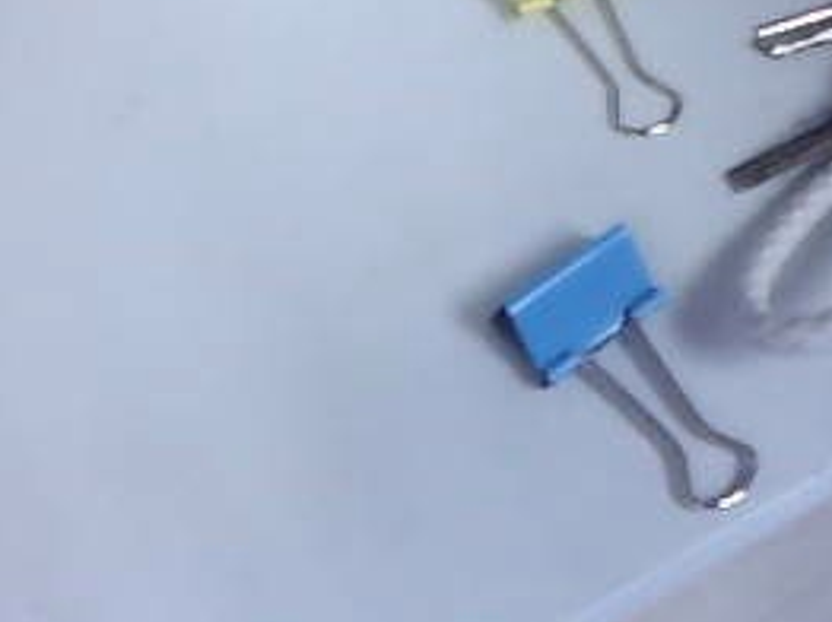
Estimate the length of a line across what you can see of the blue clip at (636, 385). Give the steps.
Actual size ≈ 4.7 cm
Opposite edges: (556, 265), (718, 508)
Size in the image = √((718 − 556)² + (508 − 265)²) = 292 px
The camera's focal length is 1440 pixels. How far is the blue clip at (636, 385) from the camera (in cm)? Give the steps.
Depth = focal length × actual size / size in the image = 1440 × 4.7 / 292 = 23.2 cm
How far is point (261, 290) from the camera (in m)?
0.236
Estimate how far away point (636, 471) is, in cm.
23.2
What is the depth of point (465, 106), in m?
0.258
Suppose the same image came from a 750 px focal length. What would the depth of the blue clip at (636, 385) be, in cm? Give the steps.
Depth = focal length × actual size / size in the image = 750 × 4.7 / 292 = 12.1 cm
